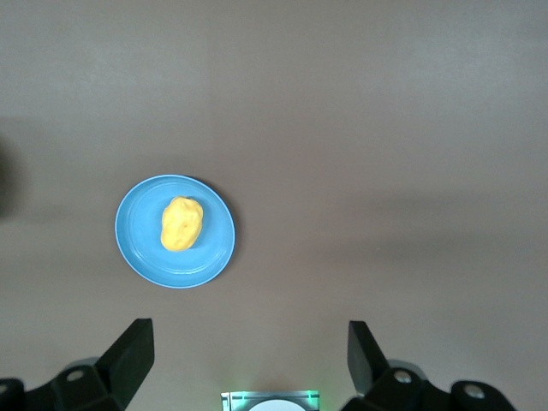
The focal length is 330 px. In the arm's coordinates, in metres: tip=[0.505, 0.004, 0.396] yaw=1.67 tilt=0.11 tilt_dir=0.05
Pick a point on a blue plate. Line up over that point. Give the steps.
Blue plate: at (187, 269)
Spot straight below the gripper: (268, 188)
Offset right in the image ≈ -0.145 m
Offset up in the image ≈ -0.139 m
Image right, in the arm's axes = (cos(yaw), sin(yaw)) = (cos(1.67), sin(1.67)) = (-0.099, 0.995)
Image up, in the arm's axes = (-sin(yaw), cos(yaw)) = (-0.995, -0.099)
Move = offset right × image right + offset up × image up = -0.145 × (-0.099, 0.995) + (-0.139) × (-0.995, -0.099) = (0.153, -0.131) m
Target = tip + move = (0.505, 0.004) + (0.153, -0.131) = (0.658, -0.127) m
Distance to move = √(0.153² + (-0.131)²) = 0.201 m
Already lined up (within 0.02 m)? 0.201 ≥ 0.02, so no
